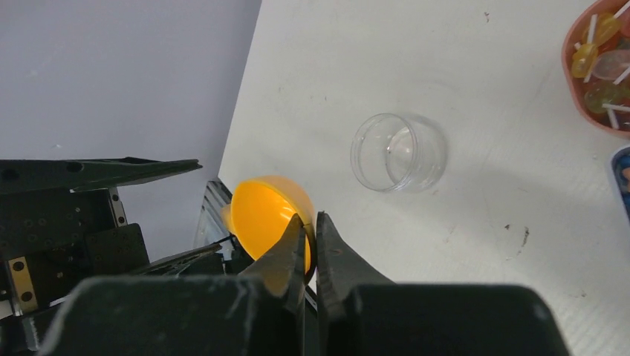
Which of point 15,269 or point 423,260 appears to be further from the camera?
point 423,260

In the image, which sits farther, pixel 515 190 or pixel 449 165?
pixel 449 165

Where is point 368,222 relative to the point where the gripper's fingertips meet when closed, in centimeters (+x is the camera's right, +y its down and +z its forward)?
(7.0, 3.6, 26.6)

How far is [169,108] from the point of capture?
27.01 inches

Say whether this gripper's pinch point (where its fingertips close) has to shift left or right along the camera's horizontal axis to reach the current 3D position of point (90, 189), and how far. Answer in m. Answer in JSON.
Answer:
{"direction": "left", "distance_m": 0.157}

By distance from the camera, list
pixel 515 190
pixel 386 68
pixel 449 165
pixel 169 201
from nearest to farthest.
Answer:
pixel 515 190
pixel 449 165
pixel 386 68
pixel 169 201

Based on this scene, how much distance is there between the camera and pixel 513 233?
11.30 inches

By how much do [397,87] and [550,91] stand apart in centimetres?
16.1

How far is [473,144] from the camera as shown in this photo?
0.318 m

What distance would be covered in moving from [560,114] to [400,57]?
0.187 meters

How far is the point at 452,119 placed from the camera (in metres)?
0.337

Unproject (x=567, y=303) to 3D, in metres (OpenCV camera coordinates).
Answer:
(0.203, 0.099, 0.256)

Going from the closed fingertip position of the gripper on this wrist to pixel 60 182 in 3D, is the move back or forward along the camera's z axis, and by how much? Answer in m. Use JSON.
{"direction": "forward", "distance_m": 0.060}

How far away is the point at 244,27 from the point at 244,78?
0.366 feet

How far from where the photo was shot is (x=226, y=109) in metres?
0.758

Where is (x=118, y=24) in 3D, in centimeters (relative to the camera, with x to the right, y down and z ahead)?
(-35.4, -28.2, 57.0)

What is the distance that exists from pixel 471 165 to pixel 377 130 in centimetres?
13.0

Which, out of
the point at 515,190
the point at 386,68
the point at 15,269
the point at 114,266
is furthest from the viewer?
the point at 386,68

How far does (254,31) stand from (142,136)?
0.327 metres

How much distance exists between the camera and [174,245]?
87.5 centimetres

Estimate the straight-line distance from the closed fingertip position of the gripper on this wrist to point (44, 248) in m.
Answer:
0.193

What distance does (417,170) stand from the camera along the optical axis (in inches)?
14.36

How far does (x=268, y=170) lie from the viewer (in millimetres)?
606

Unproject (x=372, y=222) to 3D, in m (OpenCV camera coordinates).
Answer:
(0.073, 0.054, 0.411)

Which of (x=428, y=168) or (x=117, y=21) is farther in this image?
(x=117, y=21)

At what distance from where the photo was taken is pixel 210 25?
2.154ft

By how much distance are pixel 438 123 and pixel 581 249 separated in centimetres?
16.9
